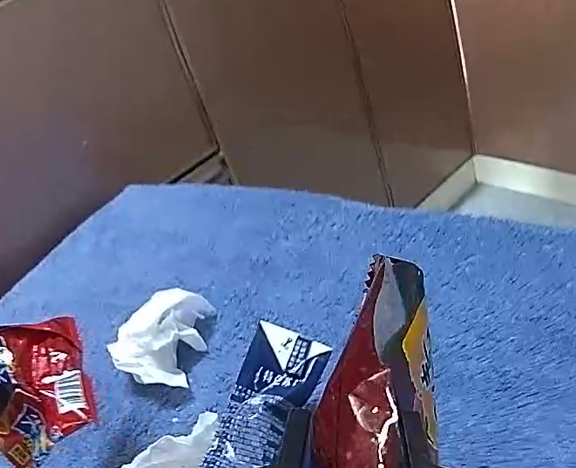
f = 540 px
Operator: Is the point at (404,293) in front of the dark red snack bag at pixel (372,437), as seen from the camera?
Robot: nope
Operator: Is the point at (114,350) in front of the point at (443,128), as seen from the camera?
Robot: yep
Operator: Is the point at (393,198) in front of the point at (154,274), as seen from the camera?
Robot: nope
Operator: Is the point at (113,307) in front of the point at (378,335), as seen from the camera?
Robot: nope
